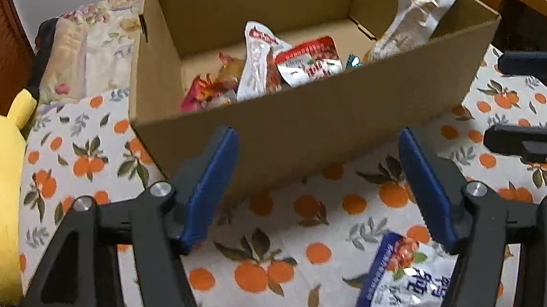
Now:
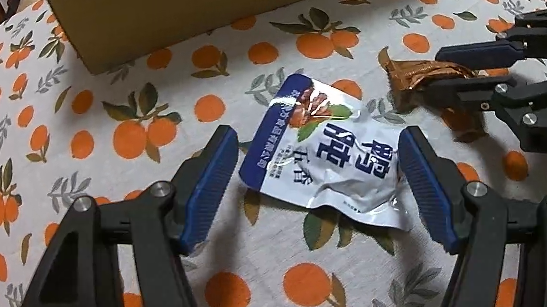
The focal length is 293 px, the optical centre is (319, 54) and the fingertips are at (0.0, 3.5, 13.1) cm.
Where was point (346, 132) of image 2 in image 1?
[425, 273]
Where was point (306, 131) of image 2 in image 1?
[399, 274]
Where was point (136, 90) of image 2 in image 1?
[247, 234]
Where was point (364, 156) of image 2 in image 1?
[437, 288]
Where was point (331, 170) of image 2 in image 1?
[415, 297]
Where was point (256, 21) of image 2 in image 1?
[344, 171]
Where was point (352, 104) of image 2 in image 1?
[427, 251]
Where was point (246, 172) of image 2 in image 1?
[360, 303]
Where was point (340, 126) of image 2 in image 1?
[421, 269]
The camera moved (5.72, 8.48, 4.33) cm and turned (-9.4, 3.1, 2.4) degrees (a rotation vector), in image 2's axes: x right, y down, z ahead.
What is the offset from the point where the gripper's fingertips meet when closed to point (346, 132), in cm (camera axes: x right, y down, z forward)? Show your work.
Match in image 1: (425, 273)
Lens distortion: too large to triangulate
Depth by eye ≈ 13.2 cm
Right of the camera = (x - centre x) * depth / focal length = (346 - 319) * 13.2 / 293 = 1.2 cm
Down from the camera = (y - centre y) * depth / focal length = (132 - 54) * 13.2 / 293 = 3.5 cm
Offset = (right, down, depth) - fingertips = (1.2, 3.5, 13.2) - (0.0, 3.5, 13.1) = (1.2, 0.0, 0.1) cm
Between the fingers? yes
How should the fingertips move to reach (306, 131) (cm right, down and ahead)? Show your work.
Match in image 1: (399, 274)
Lens distortion: too large to triangulate
Depth by eye ≈ 13.3 cm
Right of the camera = (x - centre x) * depth / focal length = (306 - 319) * 13.3 / 293 = -0.6 cm
Down from the camera = (y - centre y) * depth / focal length = (131 - 54) * 13.3 / 293 = 3.5 cm
Offset = (right, down, depth) - fingertips = (-0.6, 3.5, 13.3) - (0.0, 3.5, 13.1) = (-0.6, 0.0, 0.2) cm
Between the fingers? yes
